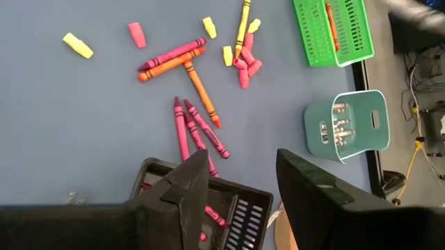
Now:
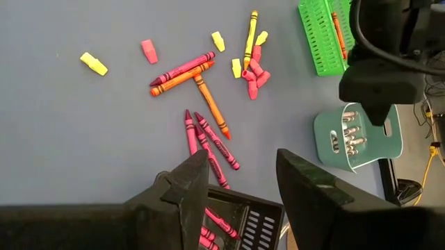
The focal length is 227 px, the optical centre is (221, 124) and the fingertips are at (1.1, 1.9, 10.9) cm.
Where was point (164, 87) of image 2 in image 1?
[152, 72]
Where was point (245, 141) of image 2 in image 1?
[235, 130]
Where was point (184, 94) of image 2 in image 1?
[173, 81]
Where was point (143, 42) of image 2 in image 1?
[131, 25]
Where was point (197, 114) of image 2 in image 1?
[187, 101]
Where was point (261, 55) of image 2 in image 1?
[253, 44]
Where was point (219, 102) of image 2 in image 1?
[210, 89]
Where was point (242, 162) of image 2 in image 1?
[231, 151]
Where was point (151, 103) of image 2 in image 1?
[139, 89]
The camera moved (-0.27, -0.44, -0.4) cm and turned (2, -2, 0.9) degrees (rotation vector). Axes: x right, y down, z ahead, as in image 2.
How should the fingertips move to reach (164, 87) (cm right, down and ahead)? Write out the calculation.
Match in image 1: (152, 72)
Lens distortion: small
Corrected for the turn = (152, 72) rotated by (-2, 2, -0.9) degrees = (160, 82)
Shift in y = 82 - 87 = -5 px, too small to triangulate
Depth by eye: about 25.4 cm
Right of the camera = (x - centre x) * depth / focal length = (164 - 221) * 25.4 / 227 = -6.4 cm
Down from the camera = (y - centre y) * depth / focal length = (87 - 124) * 25.4 / 227 = -4.1 cm
Offset = (right, down, depth) - fingertips = (-6.4, -4.1, 25.4) - (1.1, 1.9, 10.9) = (-7.5, -6.0, 14.5) cm
Would closing now pinch that exact spot? no
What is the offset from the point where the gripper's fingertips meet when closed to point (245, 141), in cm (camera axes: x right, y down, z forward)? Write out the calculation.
Match in image 1: (235, 130)
Lens distortion: small
Corrected for the turn = (235, 130) rotated by (-2, 2, -0.9) degrees = (243, 138)
Shift in y = 138 - 141 = -3 px, too small to triangulate
Depth by eye: about 30.6 cm
Right of the camera = (x - centre x) * depth / focal length = (245 - 221) * 30.6 / 227 = 3.2 cm
Down from the camera = (y - centre y) * depth / focal length = (141 - 124) * 30.6 / 227 = 2.3 cm
Offset = (right, down, depth) - fingertips = (3.2, 2.3, 30.6) - (1.1, 1.9, 10.9) = (2.1, 0.4, 19.7) cm
Would closing now pinch that exact spot? no
